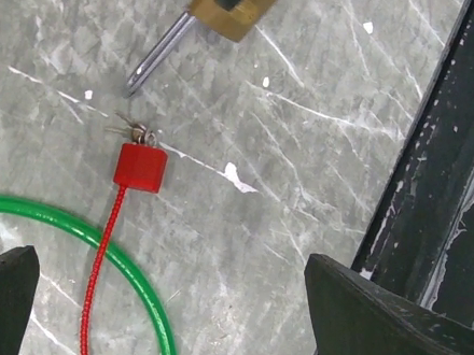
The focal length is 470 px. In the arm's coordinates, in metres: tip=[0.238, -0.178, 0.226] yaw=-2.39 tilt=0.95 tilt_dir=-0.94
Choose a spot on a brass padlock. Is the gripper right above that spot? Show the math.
Brass padlock: at (231, 22)
Spot straight below the gripper: (137, 244)
Offset right in the image ≈ 0.054 m
Offset up in the image ≈ 0.147 m
Image right, in the arm's axes = (cos(yaw), sin(yaw)) = (cos(-2.39), sin(-2.39)) = (-0.731, -0.683)
Image up, in the arm's axes = (-sin(yaw), cos(yaw)) = (0.683, -0.731)
Move = offset right · image right + offset up · image up = 0.054 · (-0.731, -0.683) + 0.147 · (0.683, -0.731) = (0.061, -0.144) m
Goal = tip + move = (0.238, -0.178) + (0.061, -0.144) = (0.299, -0.322) m
Length of the move = √(0.061² + (-0.144)²) = 0.156 m
Lined up (within 0.02 m)? 0.156 ≥ 0.02, so no
